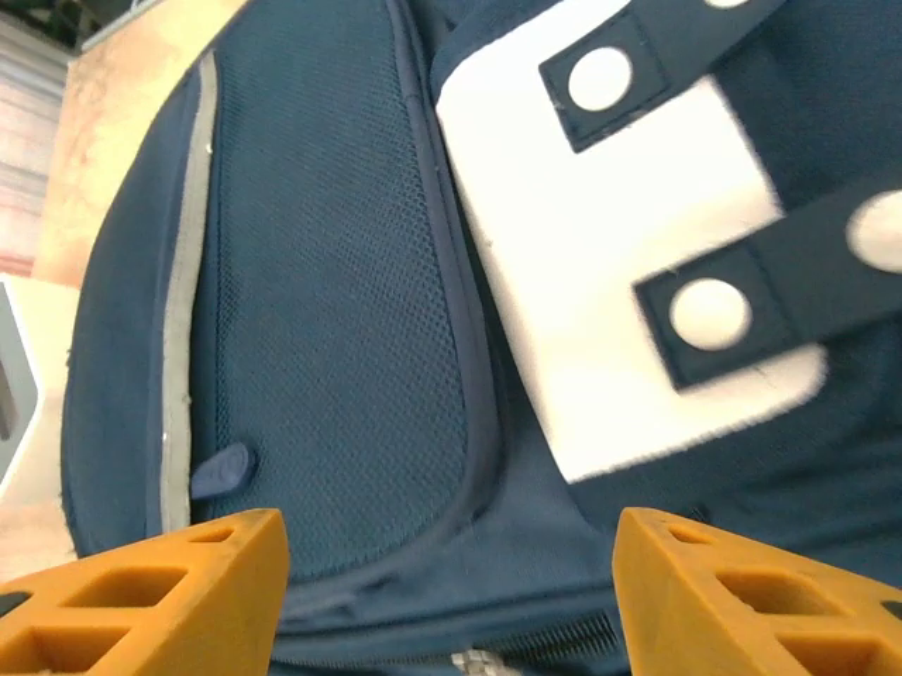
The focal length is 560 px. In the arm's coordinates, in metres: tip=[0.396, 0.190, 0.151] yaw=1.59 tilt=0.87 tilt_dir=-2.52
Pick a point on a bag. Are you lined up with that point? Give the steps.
Bag: at (448, 482)
Spot straight below the gripper: (560, 513)
Gap right in the picture ≈ -0.020 m
Gap up in the picture ≈ 0.006 m
Picture right, in the arm's axes = (cos(yaw), sin(yaw)) = (cos(1.59), sin(1.59)) = (-0.019, 1.000)
Picture up, in the arm's axes = (-sin(yaw), cos(yaw)) = (-1.000, -0.019)
Move = gap right × picture right + gap up × picture up = -0.020 × (-0.019, 1.000) + 0.006 × (-1.000, -0.019) = (-0.006, -0.020) m
Target = tip + move = (0.396, 0.190) + (-0.006, -0.020) = (0.390, 0.170) m
Distance to move = √((-0.006)² + (-0.020)²) = 0.021 m
Lined up (within 0.02 m)? 0.021 ≥ 0.02, so no
